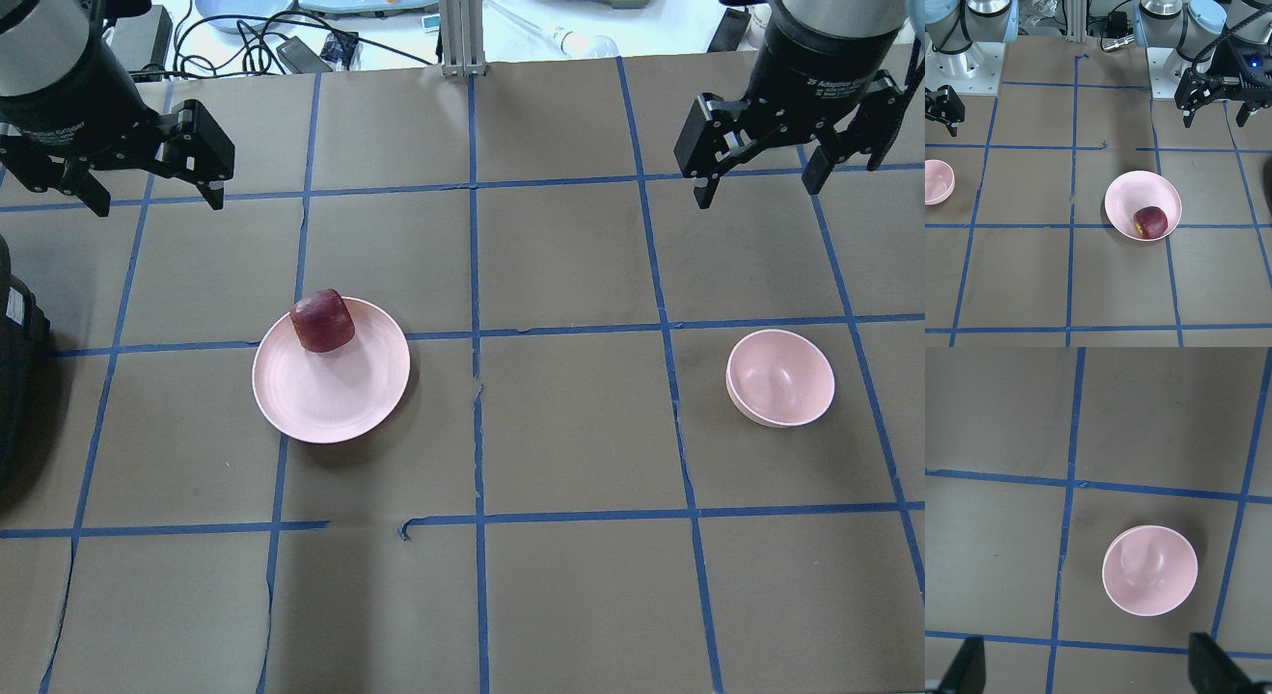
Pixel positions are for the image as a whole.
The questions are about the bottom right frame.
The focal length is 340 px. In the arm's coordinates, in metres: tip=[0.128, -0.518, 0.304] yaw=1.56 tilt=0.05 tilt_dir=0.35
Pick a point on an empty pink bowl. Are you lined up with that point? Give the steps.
Empty pink bowl: pixel (1150, 570)
Spot straight below the gripper: (1065, 529)
Error right in the picture ~ 0.117 m
Error up in the picture ~ -0.060 m
Picture right, in the arm's axes = (cos(yaw), sin(yaw)) = (cos(1.56), sin(1.56)) = (0.011, 1.000)
Picture up, in the arm's axes = (-sin(yaw), cos(yaw)) = (-1.000, 0.011)
Move = error right * picture right + error up * picture up = 0.117 * (0.011, 1.000) + (-0.060) * (-1.000, 0.011) = (0.061, 0.116) m
Goal = tip + move = (0.128, -0.518) + (0.061, 0.116) = (0.189, -0.402) m
Distance to move = sqrt(0.061**2 + 0.116**2) = 0.131 m
Lined up (within 0.02 m)? 0.131 >= 0.02, so no
